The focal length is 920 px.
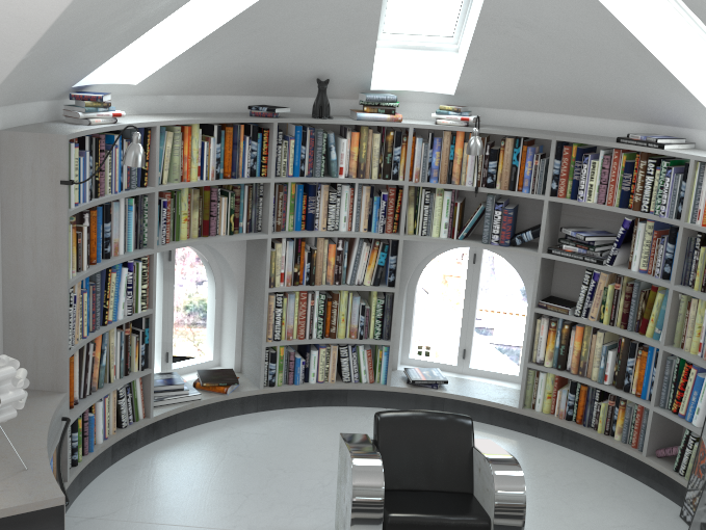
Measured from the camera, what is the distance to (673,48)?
524 centimetres

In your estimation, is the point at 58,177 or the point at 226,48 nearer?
the point at 58,177

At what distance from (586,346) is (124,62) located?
135 inches

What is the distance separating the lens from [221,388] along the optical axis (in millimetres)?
6251

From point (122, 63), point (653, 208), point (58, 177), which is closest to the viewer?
point (58, 177)

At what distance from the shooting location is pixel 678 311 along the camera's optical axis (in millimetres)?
5683

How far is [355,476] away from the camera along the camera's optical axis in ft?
14.1

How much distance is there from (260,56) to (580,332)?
273cm

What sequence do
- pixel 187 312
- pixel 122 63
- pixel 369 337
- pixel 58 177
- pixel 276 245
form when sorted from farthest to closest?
1. pixel 187 312
2. pixel 369 337
3. pixel 276 245
4. pixel 122 63
5. pixel 58 177

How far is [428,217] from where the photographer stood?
21.1ft

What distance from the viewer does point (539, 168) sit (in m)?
6.13

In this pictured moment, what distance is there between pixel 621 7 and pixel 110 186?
294 centimetres

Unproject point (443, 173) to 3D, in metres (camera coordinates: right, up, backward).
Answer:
(0.61, 0.62, -6.30)

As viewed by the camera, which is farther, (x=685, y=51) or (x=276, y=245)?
(x=276, y=245)

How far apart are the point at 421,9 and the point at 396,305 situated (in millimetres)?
13374

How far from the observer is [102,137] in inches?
195

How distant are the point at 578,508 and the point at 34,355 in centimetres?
322

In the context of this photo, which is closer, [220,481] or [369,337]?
[220,481]

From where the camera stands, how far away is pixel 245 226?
612cm

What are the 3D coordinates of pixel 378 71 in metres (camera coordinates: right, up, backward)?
(0.17, 1.33, -6.32)

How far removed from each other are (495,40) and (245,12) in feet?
5.14

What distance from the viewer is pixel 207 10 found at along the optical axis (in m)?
5.13

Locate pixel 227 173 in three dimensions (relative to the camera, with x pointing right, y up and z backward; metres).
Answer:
(-0.81, 0.59, -5.89)
